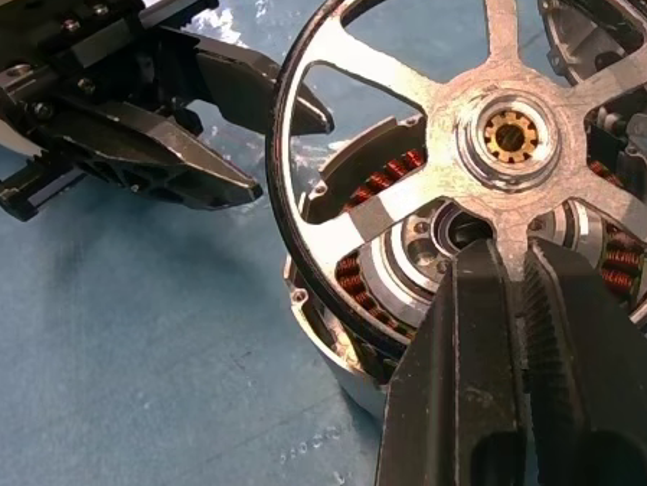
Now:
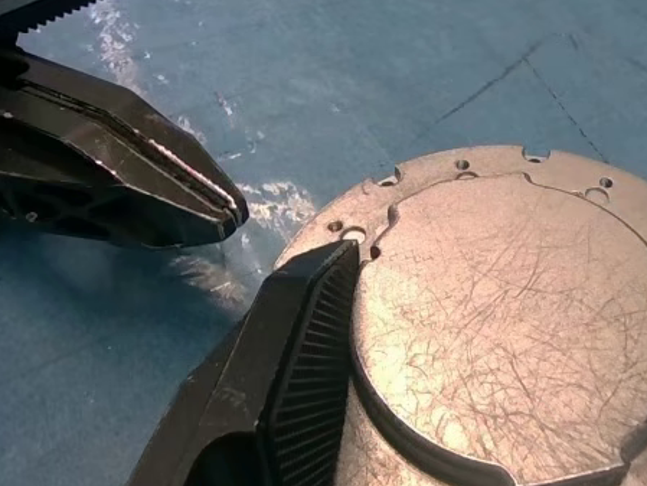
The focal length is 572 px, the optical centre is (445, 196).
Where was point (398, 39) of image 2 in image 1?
[442, 27]
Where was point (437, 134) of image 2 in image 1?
hidden
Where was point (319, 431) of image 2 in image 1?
on the gripper
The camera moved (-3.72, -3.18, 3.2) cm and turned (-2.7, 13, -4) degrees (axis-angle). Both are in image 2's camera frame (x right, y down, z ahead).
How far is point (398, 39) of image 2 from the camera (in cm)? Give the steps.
Same point in image 1: (442, 27)
Lens distortion: small
Without the rotation = (442, 27) rotated by (2.7, -13, 4) degrees = (322, -12)
Disparity in x = 322 - 398 = -76 px
Pixels from centre = 322 - 445 = -123 px
Depth = (focal length * move right - pixels from centre * move ahead) / disparity = (572 * (-3.72) - (-123) * 3.2) / (-76) = (-2127.84 - (-393.6)) / (-76) = -1734.24 / (-76) = 22.8 cm
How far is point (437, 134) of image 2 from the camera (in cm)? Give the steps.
Same point in image 1: hidden, so can't triangulate
Depth: about 19.0 cm
